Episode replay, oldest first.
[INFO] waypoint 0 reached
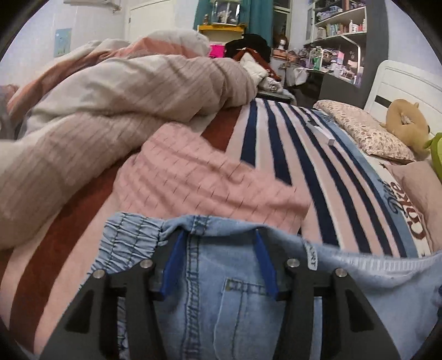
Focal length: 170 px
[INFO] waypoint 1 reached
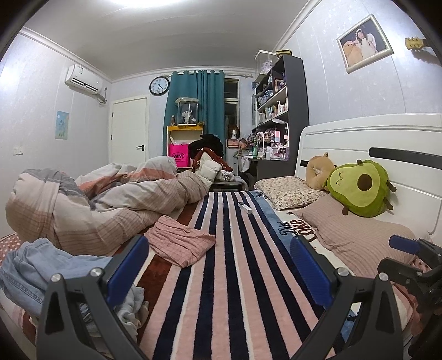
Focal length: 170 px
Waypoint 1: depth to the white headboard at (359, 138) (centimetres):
75.1
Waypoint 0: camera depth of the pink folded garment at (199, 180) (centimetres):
19.6
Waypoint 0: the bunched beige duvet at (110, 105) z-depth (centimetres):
24.6
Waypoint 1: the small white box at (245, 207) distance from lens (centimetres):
103.6
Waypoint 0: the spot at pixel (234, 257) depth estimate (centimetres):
11.0
